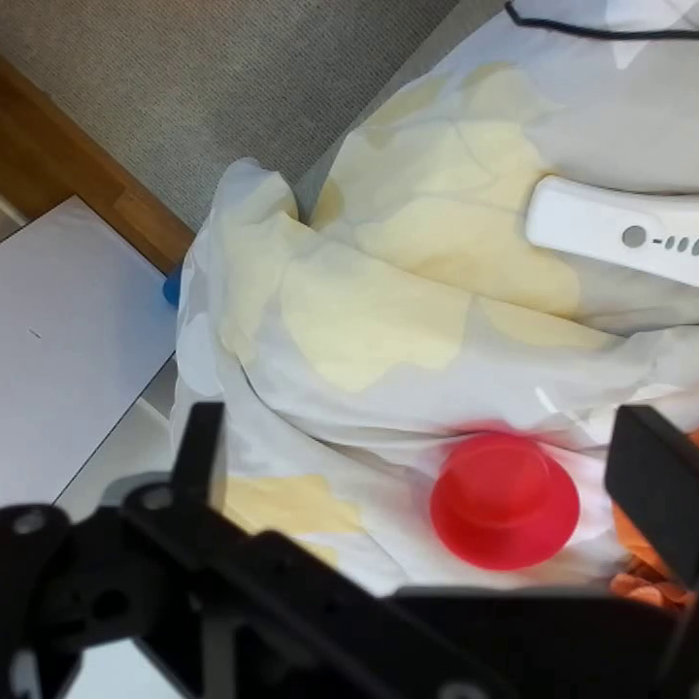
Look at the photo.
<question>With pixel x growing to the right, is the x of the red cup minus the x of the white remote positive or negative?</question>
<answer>negative</answer>
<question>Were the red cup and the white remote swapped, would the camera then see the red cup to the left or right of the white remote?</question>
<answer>right</answer>
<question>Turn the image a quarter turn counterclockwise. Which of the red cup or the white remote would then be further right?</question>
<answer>the red cup</answer>
